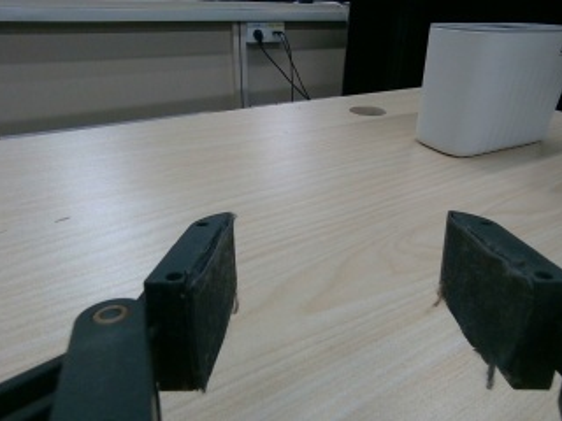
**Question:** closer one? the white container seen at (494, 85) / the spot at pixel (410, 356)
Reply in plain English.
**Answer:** Closer: the spot at pixel (410, 356)

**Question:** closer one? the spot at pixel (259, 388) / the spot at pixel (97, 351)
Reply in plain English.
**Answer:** Closer: the spot at pixel (97, 351)

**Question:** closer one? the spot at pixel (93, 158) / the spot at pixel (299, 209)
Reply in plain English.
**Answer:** Closer: the spot at pixel (299, 209)

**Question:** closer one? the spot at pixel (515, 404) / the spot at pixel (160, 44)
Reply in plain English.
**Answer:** Closer: the spot at pixel (515, 404)

